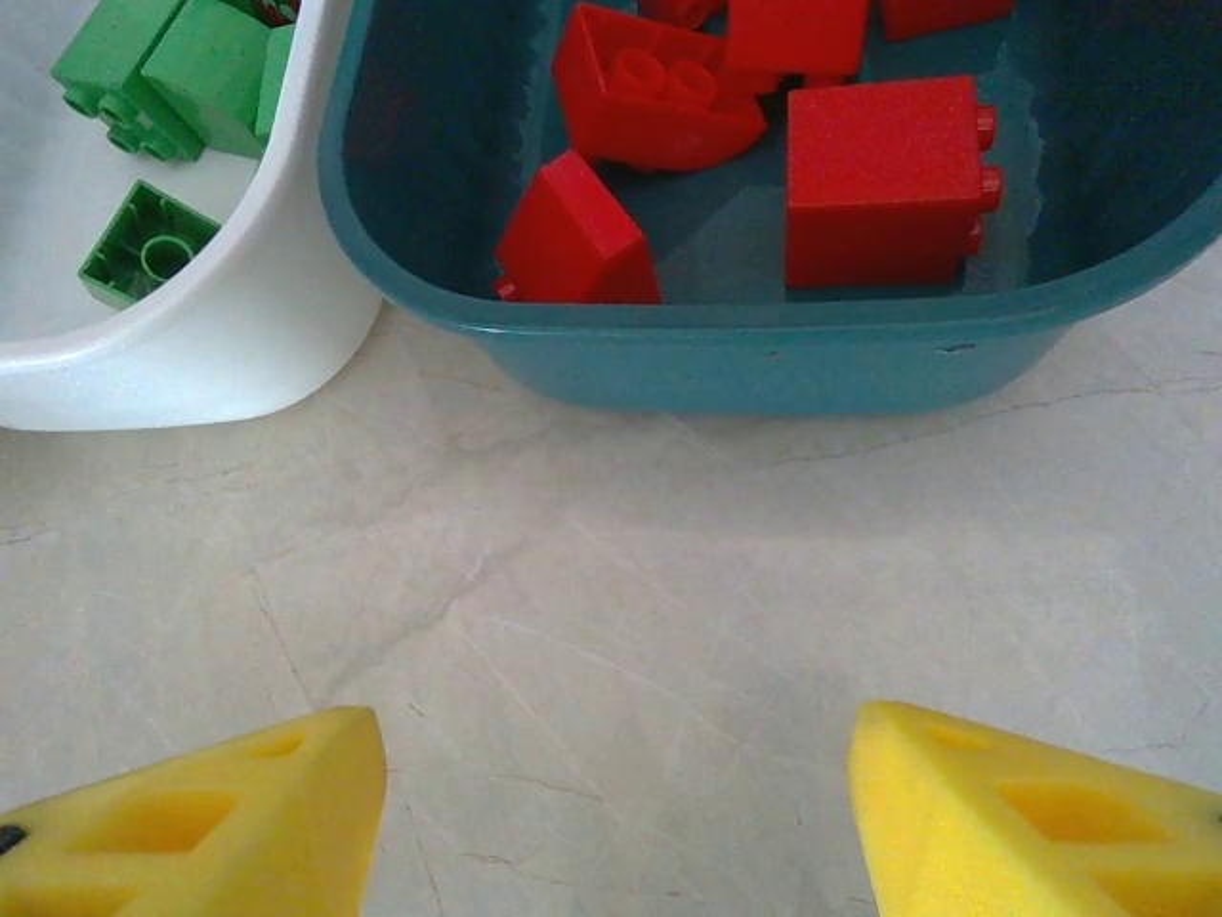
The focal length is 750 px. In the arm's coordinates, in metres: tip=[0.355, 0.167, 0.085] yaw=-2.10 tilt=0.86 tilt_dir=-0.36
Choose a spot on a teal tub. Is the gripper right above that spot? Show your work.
Teal tub: at (1104, 86)
Going straight down, the gripper lands at: (680, 750)
Gap right in the picture ≈ 0.100 m
Gap up in the picture ≈ 0.129 m
Picture right, in the arm's axes = (cos(yaw), sin(yaw)) = (cos(-2.10), sin(-2.10)) = (-0.505, -0.863)
Picture up, in the arm's axes = (-sin(yaw), cos(yaw)) = (0.863, -0.505)
Move = gap right × picture right + gap up × picture up = 0.100 × (-0.505, -0.863) + 0.129 × (0.863, -0.505) = (0.061, -0.151) m
Target = tip + move = (0.355, 0.167) + (0.061, -0.151) = (0.416, 0.016) m
Distance to move = √(0.061² + (-0.151)²) = 0.163 m
Lined up (within 0.02 m)? 0.163 ≥ 0.02, so no
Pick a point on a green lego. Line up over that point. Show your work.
Green lego: at (155, 234)
Going straight down, the gripper lands at: (680, 750)
Gap right in the picture ≈ -0.136 m
Gap up in the picture ≈ 0.136 m
Picture right, in the arm's axes = (cos(yaw), sin(yaw)) = (cos(-2.10), sin(-2.10)) = (-0.505, -0.863)
Picture up, in the arm's axes = (-sin(yaw), cos(yaw)) = (0.863, -0.505)
Move = gap right × picture right + gap up × picture up = -0.136 × (-0.505, -0.863) + 0.136 × (0.863, -0.505) = (0.186, 0.049) m
Target = tip + move = (0.355, 0.167) + (0.186, 0.049) = (0.541, 0.216) m
Distance to move = √(0.186² + 0.049²) = 0.192 m
Lined up already (within 0.02 m)? 0.192 ≥ 0.02, so no
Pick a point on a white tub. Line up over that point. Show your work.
White tub: at (260, 319)
Going straight down, the gripper lands at: (680, 750)
Gap right in the picture ≈ -0.083 m
Gap up in the picture ≈ 0.089 m
Picture right, in the arm's axes = (cos(yaw), sin(yaw)) = (cos(-2.10), sin(-2.10)) = (-0.505, -0.863)
Picture up, in the arm's axes = (-sin(yaw), cos(yaw)) = (0.863, -0.505)
Move = gap right × picture right + gap up × picture up = -0.083 × (-0.505, -0.863) + 0.089 × (0.863, -0.505) = (0.119, 0.027) m
Target = tip + move = (0.355, 0.167) + (0.119, 0.027) = (0.474, 0.194) m
Distance to move = √(0.119² + 0.027²) = 0.122 m
Lined up already (within 0.02 m)? 0.122 ≥ 0.02, so no
